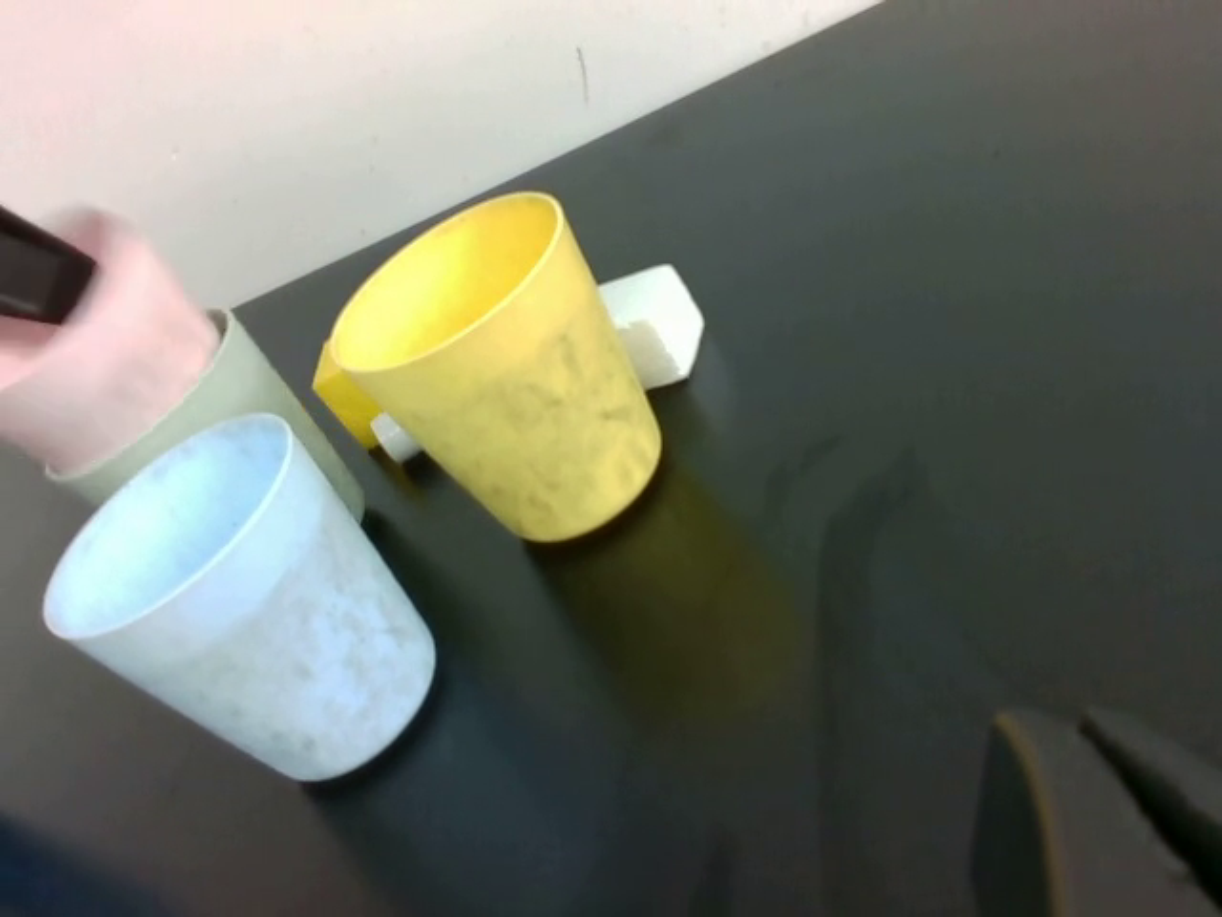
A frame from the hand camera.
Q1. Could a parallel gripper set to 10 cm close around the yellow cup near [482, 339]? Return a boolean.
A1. true

